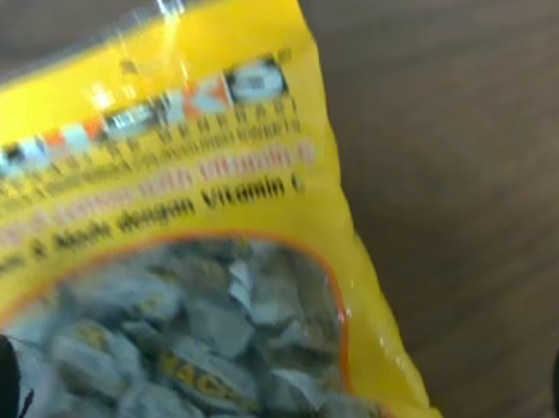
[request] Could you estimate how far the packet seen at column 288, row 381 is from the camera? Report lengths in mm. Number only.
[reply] 115
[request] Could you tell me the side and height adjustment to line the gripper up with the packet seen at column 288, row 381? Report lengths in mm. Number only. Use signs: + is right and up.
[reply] [2, -16]
